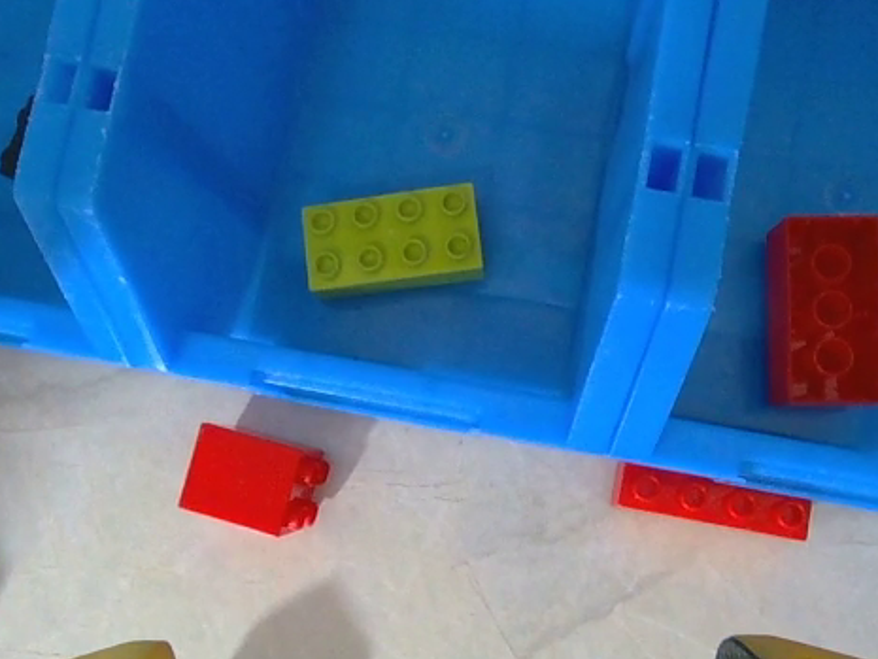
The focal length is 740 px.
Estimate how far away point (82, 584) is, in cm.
29.4
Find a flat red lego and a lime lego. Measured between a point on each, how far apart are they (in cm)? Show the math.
Flat red lego: at (712, 497), depth ≈ 25.1 cm
Lime lego: at (391, 236), depth ≈ 26.9 cm
Offset across the image ≈ 14.3 cm
Depth offset = 26.9 - 25.1 = 1.8 cm
Total distance = √(offset across the image² + depth offset²) = √(14.3² + 1.8²) = 14.4 cm
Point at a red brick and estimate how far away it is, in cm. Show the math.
Position in the image: (257, 480)
Opposite edges: (188, 462), (317, 499)
Apparent size = √((317 - 188)² + (499 - 462)²) = 134 px
Actual size ≈ 4.9 cm
Depth = focal length × actual size / apparent size = 740 × 4.9 / 134 = 27.1 cm
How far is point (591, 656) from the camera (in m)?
0.272
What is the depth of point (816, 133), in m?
0.276
